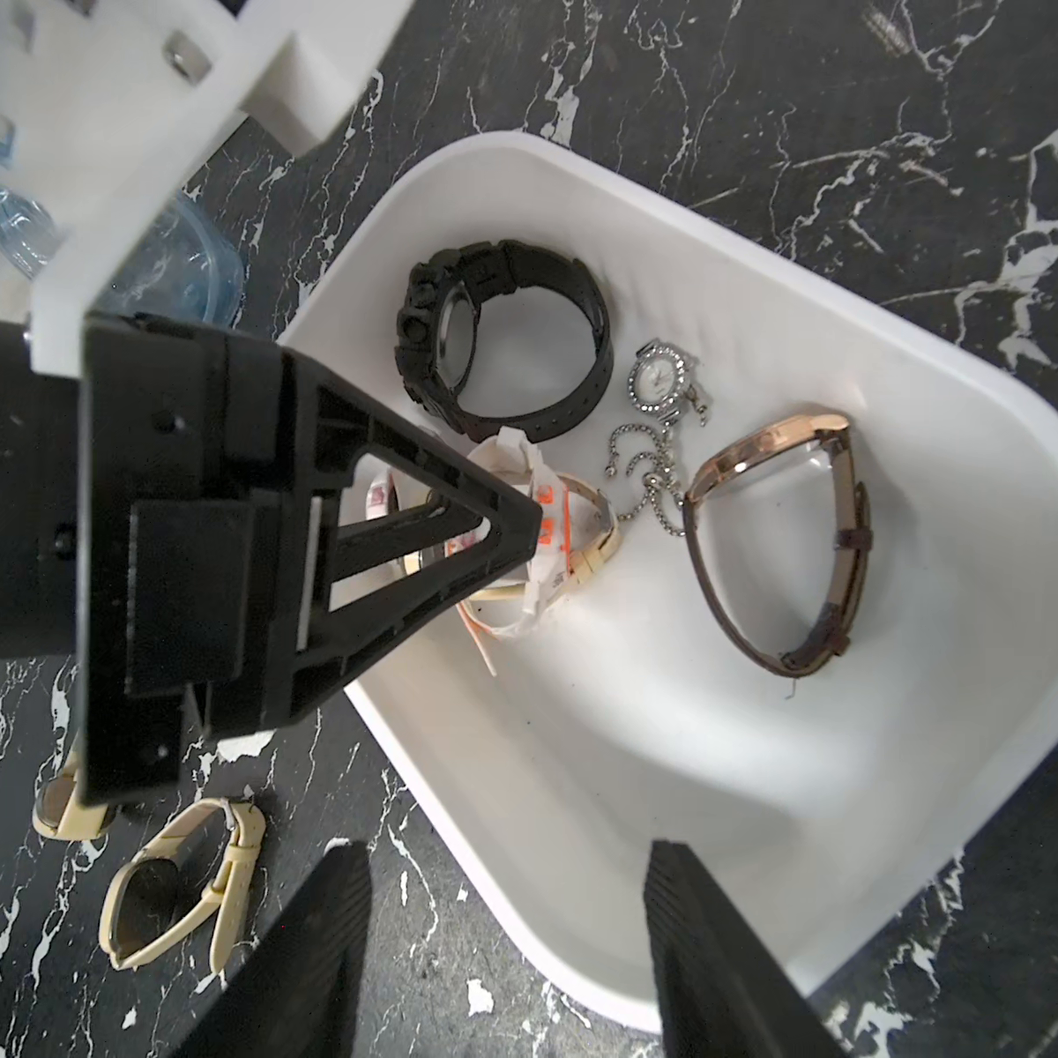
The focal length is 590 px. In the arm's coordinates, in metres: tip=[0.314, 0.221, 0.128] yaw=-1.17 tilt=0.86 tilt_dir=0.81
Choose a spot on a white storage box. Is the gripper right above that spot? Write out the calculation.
White storage box: at (1017, 440)
Where the gripper would land: (663, 801)
Gap right in the picture: about 0.095 m
Gap up in the picture: about 0.079 m
Picture right, in the arm's axes = (cos(yaw), sin(yaw)) = (cos(-1.17), sin(-1.17)) = (0.390, -0.921)
Picture up, in the arm's axes = (-sin(yaw), cos(yaw)) = (0.921, 0.390)
Move = gap right * picture right + gap up * picture up = 0.095 * (0.390, -0.921) + 0.079 * (0.921, 0.390) = (0.110, -0.057) m
Target = tip + move = (0.314, 0.221) + (0.110, -0.057) = (0.424, 0.164) m
Distance to move = sqrt(0.110^2 + (-0.057)^2) = 0.124 m
Lined up (within 0.02 m)? 0.124 >= 0.02, so no
